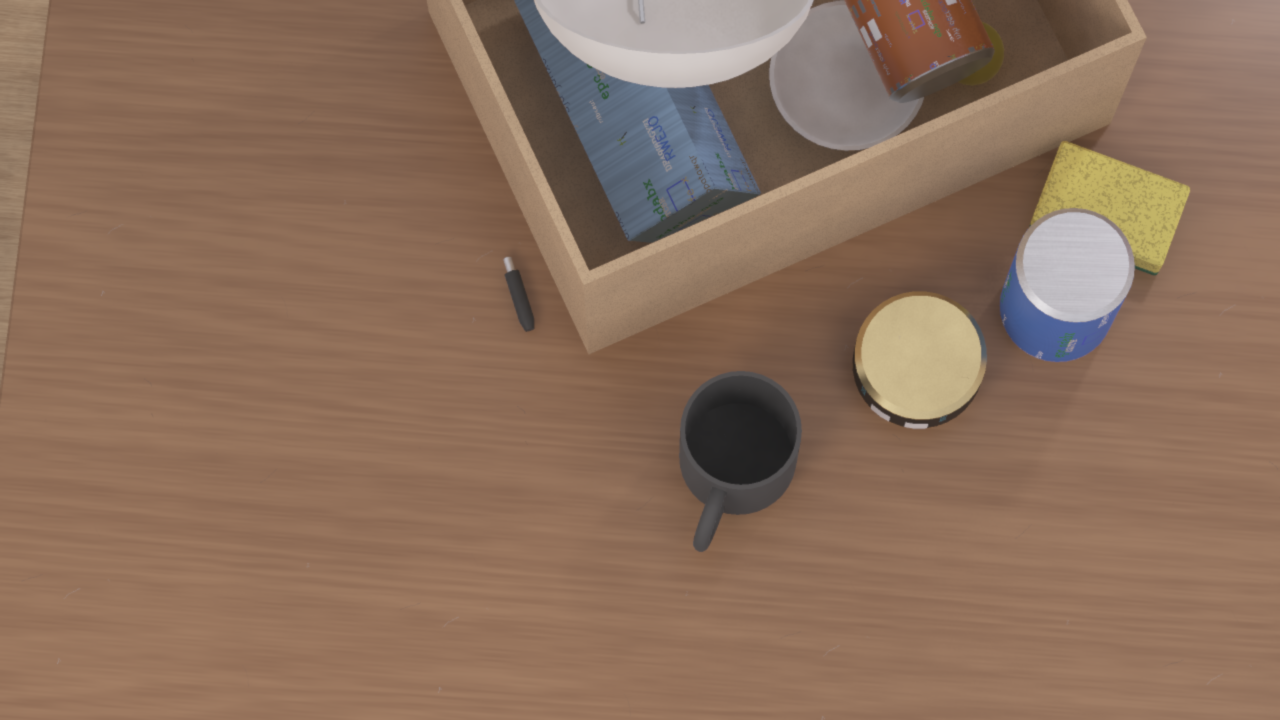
If I'm looking through this camera, how far away is the mug at <737, 447>? Answer in centimeters. Just the number.
220
How far is the plug at <519, 296> from me, looking through this camera? Answer in centimeters. Just the number.
222
Give me the depth of the can at <1066, 284>. Answer in centimeters. Just the number.
211
